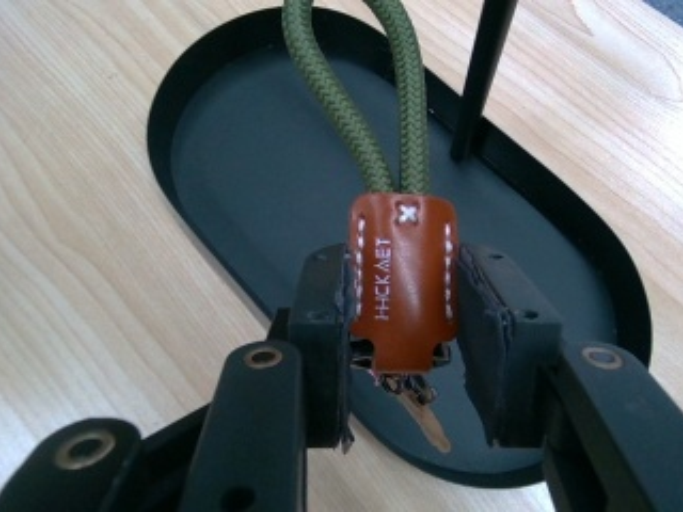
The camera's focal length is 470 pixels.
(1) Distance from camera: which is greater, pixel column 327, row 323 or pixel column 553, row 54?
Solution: Pixel column 553, row 54
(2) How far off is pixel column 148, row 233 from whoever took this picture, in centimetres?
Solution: 27.3 cm
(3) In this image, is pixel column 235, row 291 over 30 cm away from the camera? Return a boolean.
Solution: False
